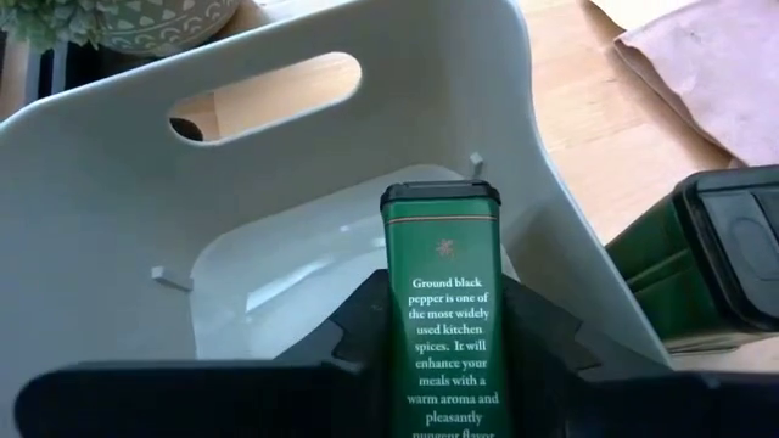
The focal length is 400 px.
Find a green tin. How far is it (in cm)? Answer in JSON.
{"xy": [443, 313], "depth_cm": 8.5}
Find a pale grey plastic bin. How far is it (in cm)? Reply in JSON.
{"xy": [145, 183], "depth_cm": 13.4}
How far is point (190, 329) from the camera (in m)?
0.156
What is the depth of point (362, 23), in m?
0.114
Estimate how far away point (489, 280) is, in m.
0.086
